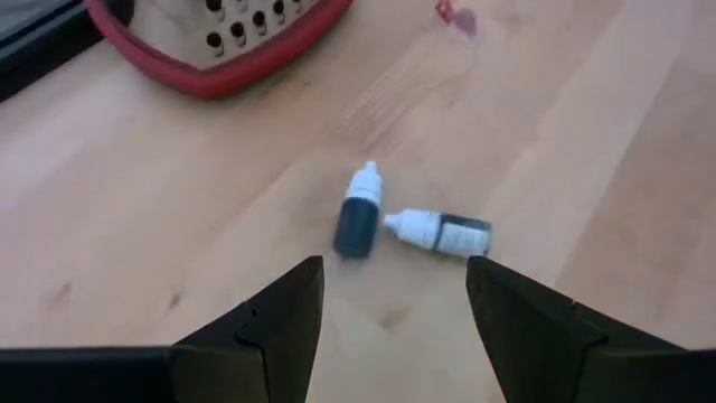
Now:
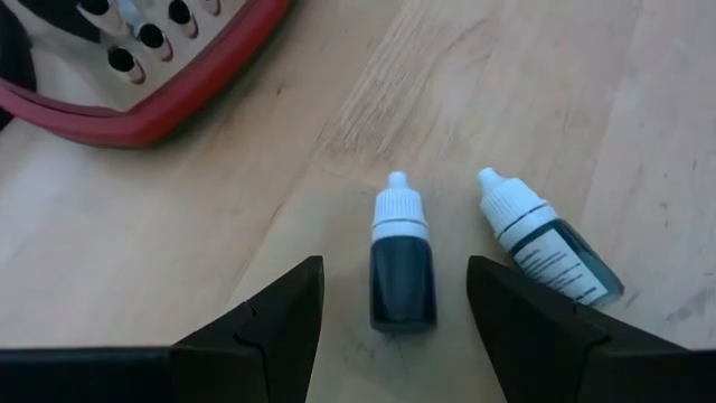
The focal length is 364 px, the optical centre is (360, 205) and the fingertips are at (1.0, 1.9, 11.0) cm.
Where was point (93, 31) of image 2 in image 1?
[204, 18]
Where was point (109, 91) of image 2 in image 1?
[196, 54]
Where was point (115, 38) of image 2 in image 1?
[216, 26]
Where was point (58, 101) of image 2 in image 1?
[148, 45]
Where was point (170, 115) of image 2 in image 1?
[228, 82]
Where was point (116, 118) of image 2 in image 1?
[192, 73]
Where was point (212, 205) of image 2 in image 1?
[236, 154]
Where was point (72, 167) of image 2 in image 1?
[133, 98]
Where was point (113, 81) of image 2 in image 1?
[202, 49]
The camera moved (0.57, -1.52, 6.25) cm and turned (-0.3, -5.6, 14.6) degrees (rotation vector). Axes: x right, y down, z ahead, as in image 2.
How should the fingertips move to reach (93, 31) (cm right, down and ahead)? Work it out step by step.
In image 1: (204, 18)
Lens distortion: small
Without the rotation = (204, 18) rotated by (0.3, 5.6, -14.6) degrees = (204, 63)
Shift in x = 204 - 93 = 111 px
Pixels from centre = 204 - 360 = -156 px
Depth = (focal length * move right - pixels from centre * move ahead) / shift = (364 * 0.57 - (-156) * 6.25) / 111 = (207.48 - (-975)) / 111 = 1182.48 / 111 = 10.7 cm
Right of the camera = (x - centre x) * depth / focal length = (93 - 360) * 10.7 / 364 = -7.8 cm
Down from the camera = (y - centre y) * depth / focal length = (31 - 205) * 10.7 / 364 = -5.1 cm
Offset = (right, down, depth) - fingertips = (-7.8, -5.1, 10.7) - (1.0, 1.9, 11.0) = (-8.8, -7.0, -0.3) cm
Would closing now pinch that exact spot? no
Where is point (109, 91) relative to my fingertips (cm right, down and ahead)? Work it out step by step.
In image 1: (196, 54)
Lens distortion: small
Without the rotation = (196, 54) rotated by (0.3, 5.6, -14.6) degrees = (205, 98)
Shift in x = 205 - 109 = 96 px
Pixels from centre = 205 - 360 = -155 px
Depth = (focal length * move right - pixels from centre * move ahead) / shift = (364 * 0.57 - (-155) * 6.25) / 96 = (207.48 - (-968.75)) / 96 = 1176.23 / 96 = 12.3 cm
Right of the camera = (x - centre x) * depth / focal length = (109 - 360) * 12.3 / 364 = -8.5 cm
Down from the camera = (y - centre y) * depth / focal length = (91 - 205) * 12.3 / 364 = -3.9 cm
Offset = (right, down, depth) - fingertips = (-8.5, -3.9, 12.3) - (1.0, 1.9, 11.0) = (-9.5, -5.8, 1.3) cm
Would closing now pinch that exact spot? no
